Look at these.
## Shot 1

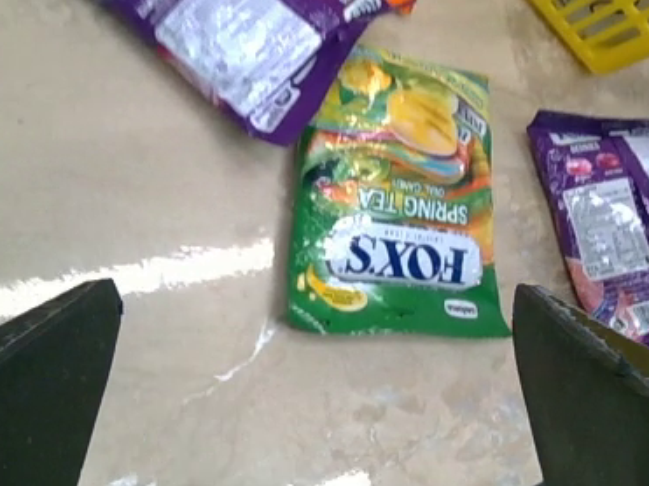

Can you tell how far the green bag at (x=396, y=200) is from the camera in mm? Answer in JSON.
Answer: {"estimate_mm": 353}
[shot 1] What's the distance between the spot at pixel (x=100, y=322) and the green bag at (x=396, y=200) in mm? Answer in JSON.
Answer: {"estimate_mm": 230}
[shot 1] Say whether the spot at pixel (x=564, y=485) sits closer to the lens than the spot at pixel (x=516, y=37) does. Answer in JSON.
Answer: {"estimate": true}
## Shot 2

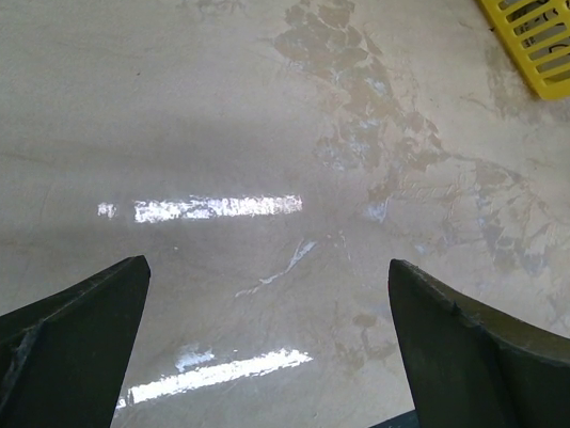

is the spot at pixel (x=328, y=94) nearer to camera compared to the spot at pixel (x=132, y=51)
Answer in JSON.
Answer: {"estimate": false}
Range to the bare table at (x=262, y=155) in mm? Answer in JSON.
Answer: {"estimate_mm": 271}
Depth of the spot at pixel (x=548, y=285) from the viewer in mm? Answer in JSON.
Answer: {"estimate_mm": 375}
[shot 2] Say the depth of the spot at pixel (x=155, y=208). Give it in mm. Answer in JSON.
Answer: {"estimate_mm": 236}
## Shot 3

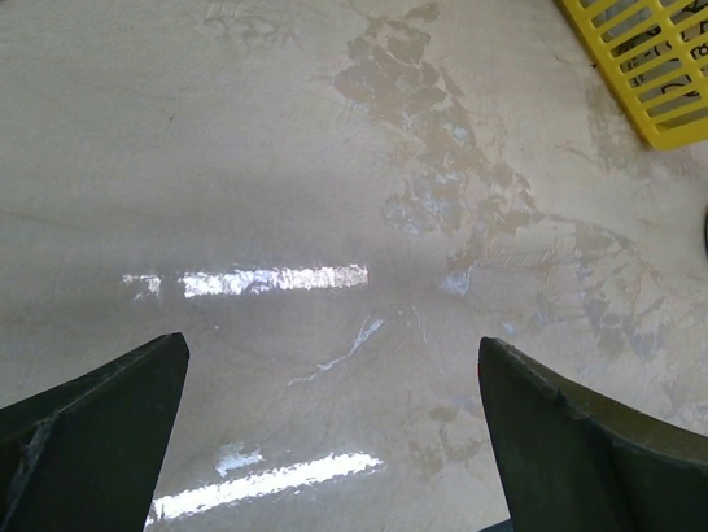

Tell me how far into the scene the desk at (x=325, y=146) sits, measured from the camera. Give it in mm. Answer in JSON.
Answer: {"estimate_mm": 286}
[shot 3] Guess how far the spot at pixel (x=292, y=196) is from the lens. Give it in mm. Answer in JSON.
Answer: {"estimate_mm": 270}
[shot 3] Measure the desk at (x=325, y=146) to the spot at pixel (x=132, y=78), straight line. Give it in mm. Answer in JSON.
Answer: {"estimate_mm": 103}
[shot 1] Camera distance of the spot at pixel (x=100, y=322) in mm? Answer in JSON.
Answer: {"estimate_mm": 141}
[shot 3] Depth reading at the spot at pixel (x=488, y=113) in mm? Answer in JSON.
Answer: {"estimate_mm": 351}
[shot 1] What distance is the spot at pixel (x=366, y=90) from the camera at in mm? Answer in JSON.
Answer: {"estimate_mm": 349}
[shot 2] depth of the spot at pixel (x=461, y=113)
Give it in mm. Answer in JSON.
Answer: {"estimate_mm": 363}
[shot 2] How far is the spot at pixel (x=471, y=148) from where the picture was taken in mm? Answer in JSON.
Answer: {"estimate_mm": 360}
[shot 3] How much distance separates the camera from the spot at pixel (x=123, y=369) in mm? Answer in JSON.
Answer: {"estimate_mm": 113}
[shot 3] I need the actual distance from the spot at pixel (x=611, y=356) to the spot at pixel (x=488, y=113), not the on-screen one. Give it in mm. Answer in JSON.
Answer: {"estimate_mm": 193}
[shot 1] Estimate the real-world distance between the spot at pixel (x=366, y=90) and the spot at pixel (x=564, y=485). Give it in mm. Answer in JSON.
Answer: {"estimate_mm": 263}
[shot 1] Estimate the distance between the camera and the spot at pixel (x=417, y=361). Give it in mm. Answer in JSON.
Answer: {"estimate_mm": 364}
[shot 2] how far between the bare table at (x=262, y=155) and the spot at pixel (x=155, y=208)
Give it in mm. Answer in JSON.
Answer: {"estimate_mm": 77}
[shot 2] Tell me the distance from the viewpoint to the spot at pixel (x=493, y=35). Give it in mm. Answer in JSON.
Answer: {"estimate_mm": 404}
